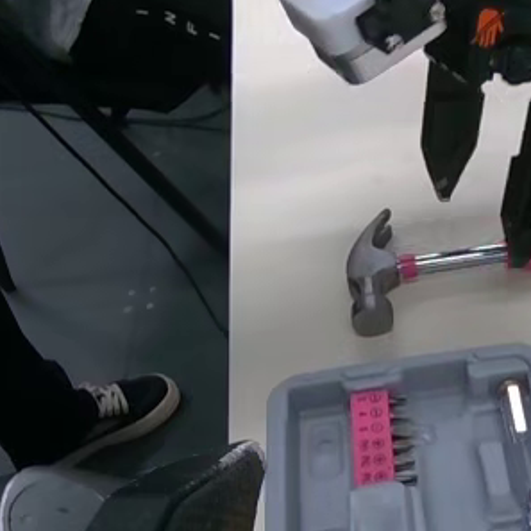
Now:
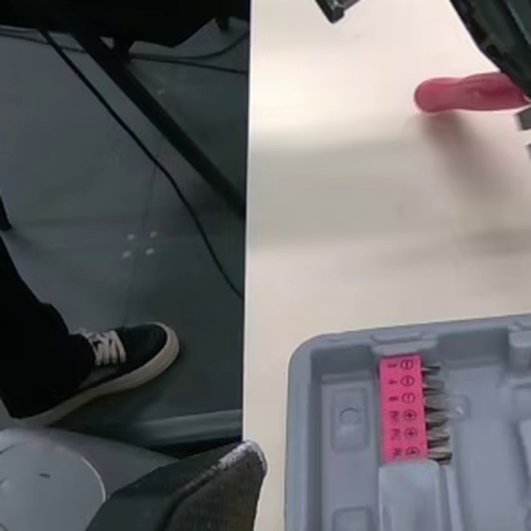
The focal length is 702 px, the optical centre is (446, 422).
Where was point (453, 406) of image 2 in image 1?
[419, 434]
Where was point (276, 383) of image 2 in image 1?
[258, 420]
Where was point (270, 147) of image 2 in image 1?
[251, 206]
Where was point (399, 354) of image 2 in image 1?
[368, 389]
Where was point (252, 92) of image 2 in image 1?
[234, 156]
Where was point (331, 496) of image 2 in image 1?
[309, 520]
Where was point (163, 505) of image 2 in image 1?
on the gripper
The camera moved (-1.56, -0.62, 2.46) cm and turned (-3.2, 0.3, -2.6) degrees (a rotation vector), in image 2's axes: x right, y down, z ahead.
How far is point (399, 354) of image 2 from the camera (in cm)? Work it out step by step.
In image 1: (368, 389)
Lens distortion: small
Without the rotation = (368, 389) rotated by (3.2, -0.3, 2.6) degrees = (366, 346)
Disparity in x = 366 − 399 = -33 px
Pixels from centre = 366 − 446 = -80 px
Depth = (focal length × move right − pixels from centre × move ahead) ÷ disparity = (702 × (-1.56) − (-80) × 2.46) ÷ (-33) = (-1095.12 − (-196.8)) ÷ (-33) = -898.32 ÷ (-33) = 27.2 cm
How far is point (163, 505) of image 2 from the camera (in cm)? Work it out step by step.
In image 1: it moves with the camera, so can't triangulate
Depth by eye ≈ 7.2 cm
